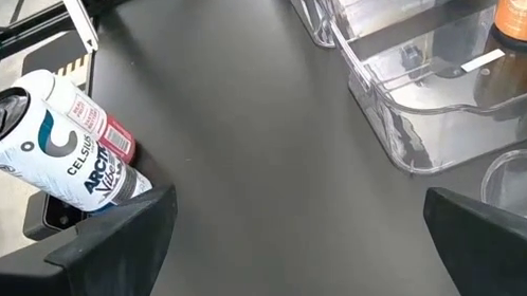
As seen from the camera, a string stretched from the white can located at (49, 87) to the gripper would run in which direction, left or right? right
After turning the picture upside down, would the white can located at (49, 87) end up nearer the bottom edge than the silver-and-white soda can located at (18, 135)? yes
